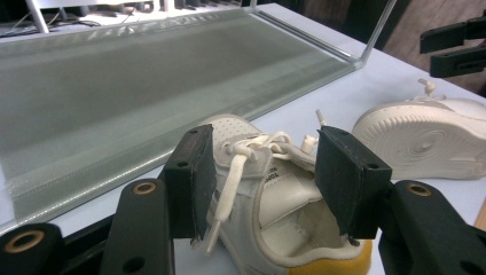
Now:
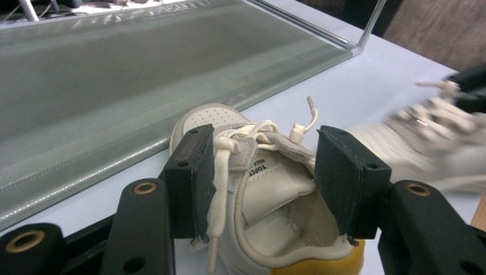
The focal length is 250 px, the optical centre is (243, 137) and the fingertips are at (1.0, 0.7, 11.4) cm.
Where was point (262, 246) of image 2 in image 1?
[276, 248]
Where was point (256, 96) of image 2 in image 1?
[264, 107]
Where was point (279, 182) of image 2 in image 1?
[290, 189]
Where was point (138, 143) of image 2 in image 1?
[153, 151]
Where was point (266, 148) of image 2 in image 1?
[279, 157]
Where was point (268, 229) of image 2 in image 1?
[279, 234]
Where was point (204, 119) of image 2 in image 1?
[218, 129]
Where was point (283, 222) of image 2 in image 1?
[293, 228]
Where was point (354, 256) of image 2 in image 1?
[363, 257]
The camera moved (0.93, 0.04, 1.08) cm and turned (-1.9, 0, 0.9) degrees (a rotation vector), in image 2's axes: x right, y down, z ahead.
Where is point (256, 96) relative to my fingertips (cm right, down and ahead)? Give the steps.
Same point in image 1: (264, 107)
Lens distortion: small
Corrected for the turn = (264, 107) rotated by (1.9, 0, -0.9) degrees = (264, 98)
Parallax in x = 264 - 256 = 8 px, too small to triangulate
Estimated depth ≈ 26.8 cm
Right of the camera = (x - centre x) * depth / focal length = (256 - 243) * 26.8 / 250 = 1.4 cm
Down from the camera = (y - centre y) * depth / focal length = (96 - 137) * 26.8 / 250 = -4.4 cm
From the fingertips = (right, down, depth) - fingertips = (1.4, -4.4, 26.8) - (1.0, 0.7, 11.4) = (0.4, -5.1, 15.4) cm
Is that point where the fingertips would close? no
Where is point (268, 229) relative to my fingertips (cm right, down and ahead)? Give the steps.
Same point in image 1: (279, 234)
Lens distortion: small
Corrected for the turn = (279, 234) rotated by (1.9, 0, -0.9) degrees = (280, 224)
Parallax in x = 280 - 268 = 12 px
Pixels from centre = 280 - 243 = 37 px
Depth = (focal length * move right - pixels from centre * move ahead) / parallax = (250 * 0.93 - 37 * 1.08) / 12 = (232.5 - 39.96) / 12 = 192.54 / 12 = 16.0 cm
Right of the camera = (x - centre x) * depth / focal length = (268 - 243) * 16.0 / 250 = 1.6 cm
Down from the camera = (y - centre y) * depth / focal length = (229 - 137) * 16.0 / 250 = 5.9 cm
From the fingertips = (right, down, depth) - fingertips = (1.6, 5.9, 16.0) - (1.0, 0.7, 11.4) = (0.6, 5.2, 4.6) cm
Is that point where the fingertips would close? no
